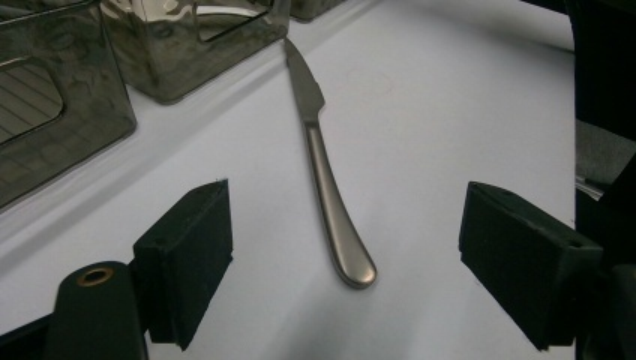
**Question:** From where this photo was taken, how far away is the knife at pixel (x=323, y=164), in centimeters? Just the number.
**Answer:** 20.0

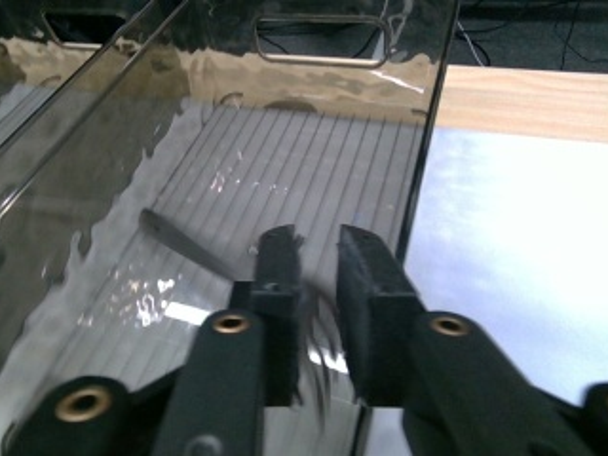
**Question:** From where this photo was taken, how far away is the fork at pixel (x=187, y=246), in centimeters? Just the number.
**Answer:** 22.8

